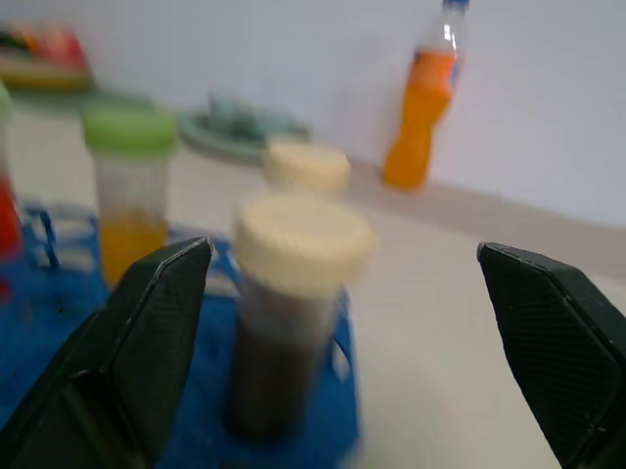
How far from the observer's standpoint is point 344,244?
0.10m

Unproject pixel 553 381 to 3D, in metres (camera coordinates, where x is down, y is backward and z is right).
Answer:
(0.027, -0.070, 0.045)

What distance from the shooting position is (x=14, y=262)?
17.6 centimetres

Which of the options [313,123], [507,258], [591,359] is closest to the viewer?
[591,359]

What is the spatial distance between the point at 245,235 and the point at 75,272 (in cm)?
12.6

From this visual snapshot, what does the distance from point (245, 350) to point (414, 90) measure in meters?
0.45

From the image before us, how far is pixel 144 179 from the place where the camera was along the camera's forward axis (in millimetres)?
152

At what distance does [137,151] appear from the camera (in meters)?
0.14

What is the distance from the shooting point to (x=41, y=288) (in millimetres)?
166

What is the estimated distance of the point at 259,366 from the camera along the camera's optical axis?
11.2 cm

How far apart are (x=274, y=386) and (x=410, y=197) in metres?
0.43

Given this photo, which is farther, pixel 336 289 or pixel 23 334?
pixel 23 334

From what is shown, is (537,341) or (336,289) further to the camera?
(336,289)

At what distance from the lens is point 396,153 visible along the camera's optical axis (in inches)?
20.54

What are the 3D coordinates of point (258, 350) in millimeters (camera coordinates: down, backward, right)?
(33, -109, -14)

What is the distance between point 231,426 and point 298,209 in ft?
0.25

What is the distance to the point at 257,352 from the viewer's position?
0.11m

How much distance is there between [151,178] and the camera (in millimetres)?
153

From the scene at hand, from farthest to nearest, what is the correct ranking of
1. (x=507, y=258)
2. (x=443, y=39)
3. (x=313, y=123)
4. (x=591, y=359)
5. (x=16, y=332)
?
(x=313, y=123) → (x=443, y=39) → (x=16, y=332) → (x=507, y=258) → (x=591, y=359)

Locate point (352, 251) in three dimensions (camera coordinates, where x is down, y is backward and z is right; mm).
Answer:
(4, -97, 11)

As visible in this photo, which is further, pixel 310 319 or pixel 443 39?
pixel 443 39

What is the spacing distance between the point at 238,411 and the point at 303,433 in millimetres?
26

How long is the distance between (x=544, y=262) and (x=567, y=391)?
25 mm
